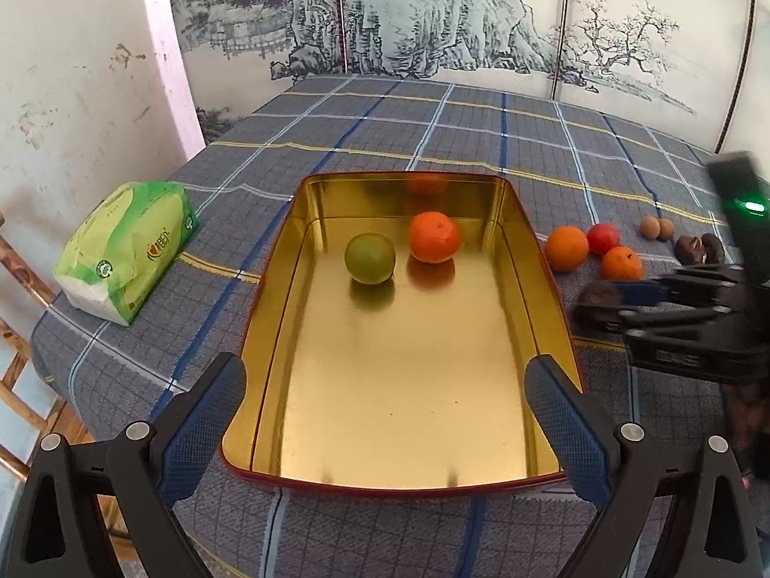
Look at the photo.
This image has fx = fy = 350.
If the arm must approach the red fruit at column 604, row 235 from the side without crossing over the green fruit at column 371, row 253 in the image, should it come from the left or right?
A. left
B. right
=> B
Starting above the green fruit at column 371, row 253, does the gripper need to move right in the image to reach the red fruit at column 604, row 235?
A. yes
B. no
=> A
